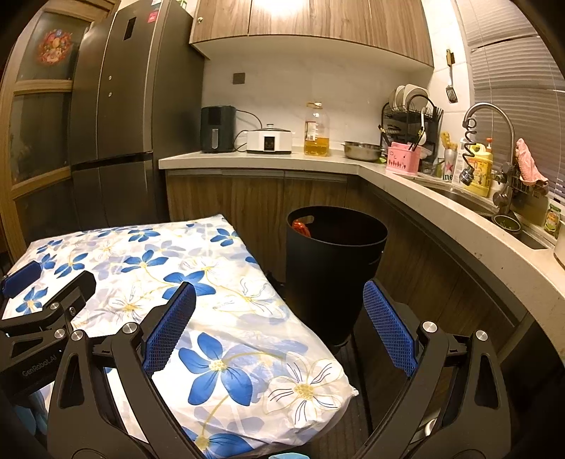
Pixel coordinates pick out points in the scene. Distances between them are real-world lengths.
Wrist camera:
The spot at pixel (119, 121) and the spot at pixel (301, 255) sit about 1.056 metres from each other.
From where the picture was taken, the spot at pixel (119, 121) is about 0.743 metres away.
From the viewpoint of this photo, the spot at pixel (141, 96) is 0.706 metres away.
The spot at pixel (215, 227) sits 0.599 metres from the camera.
